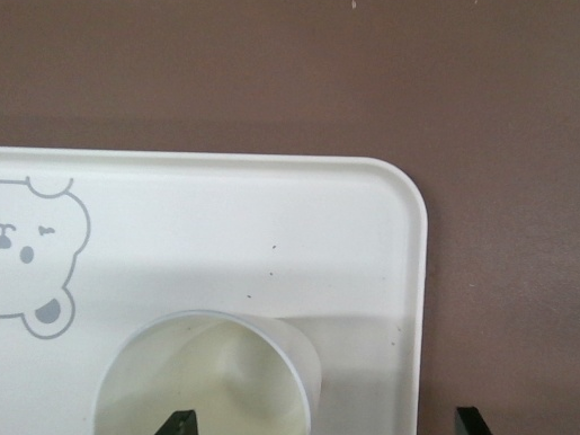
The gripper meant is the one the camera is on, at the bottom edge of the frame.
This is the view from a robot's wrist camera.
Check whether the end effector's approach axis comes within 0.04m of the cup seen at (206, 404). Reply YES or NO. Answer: NO
